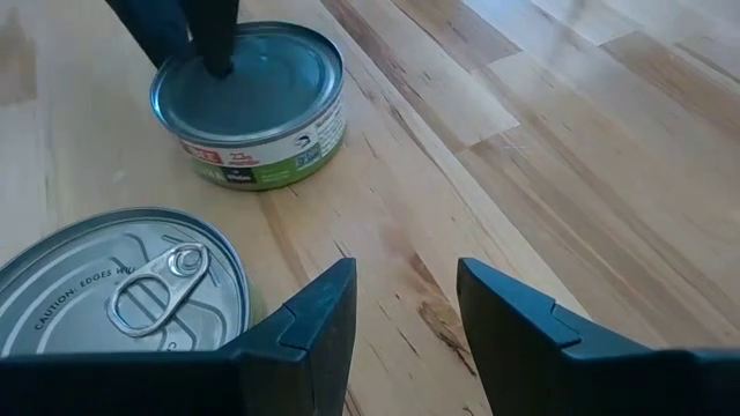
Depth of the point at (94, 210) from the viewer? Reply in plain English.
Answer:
The point at (94, 210) is at a depth of 169mm.
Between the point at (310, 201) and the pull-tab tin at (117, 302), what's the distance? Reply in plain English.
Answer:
The distance from the point at (310, 201) to the pull-tab tin at (117, 302) is 82mm.
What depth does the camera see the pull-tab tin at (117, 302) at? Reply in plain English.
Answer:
The scene depth at the pull-tab tin at (117, 302) is 115mm.
